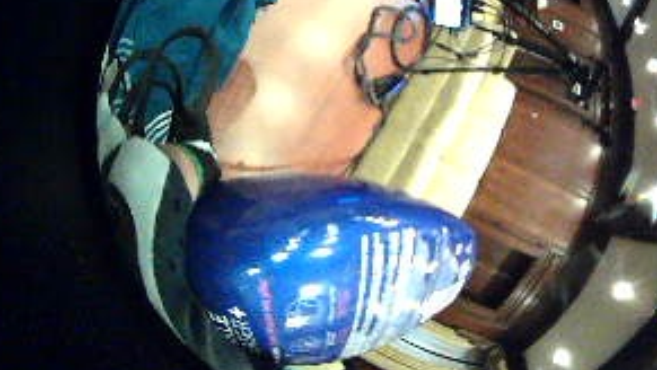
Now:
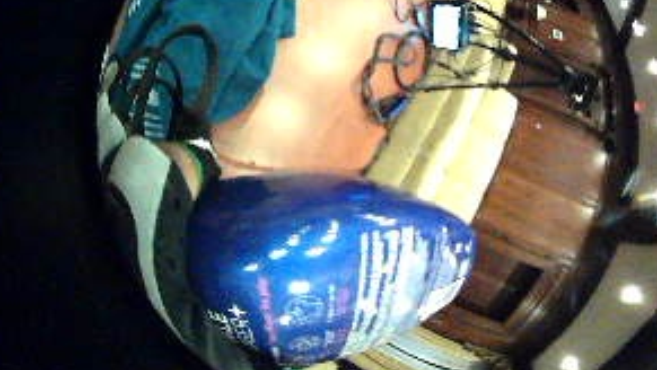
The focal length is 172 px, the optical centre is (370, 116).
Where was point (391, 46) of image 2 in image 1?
[388, 20]
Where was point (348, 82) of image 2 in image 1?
[340, 57]
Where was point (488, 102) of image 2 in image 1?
[487, 88]
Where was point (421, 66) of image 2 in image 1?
[419, 44]
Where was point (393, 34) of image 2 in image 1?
[391, 8]
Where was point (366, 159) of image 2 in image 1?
[360, 143]
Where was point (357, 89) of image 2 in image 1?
[350, 66]
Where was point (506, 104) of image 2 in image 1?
[504, 92]
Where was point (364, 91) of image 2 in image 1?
[357, 69]
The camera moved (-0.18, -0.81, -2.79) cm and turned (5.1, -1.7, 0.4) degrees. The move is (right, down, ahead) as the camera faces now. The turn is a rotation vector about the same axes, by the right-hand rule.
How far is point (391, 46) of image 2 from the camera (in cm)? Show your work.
In image 1: (388, 20)
Lens distortion: too large to triangulate
Depth ≈ 32.3 cm
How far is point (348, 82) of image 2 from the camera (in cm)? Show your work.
In image 1: (340, 57)
Lens distortion: small
Corrected for the turn = (340, 57) rotated by (-5.1, 1.7, -0.4) degrees = (346, 74)
Disparity in y = 74 - 82 = -8 px, too small to triangulate
Depth ≈ 29.4 cm
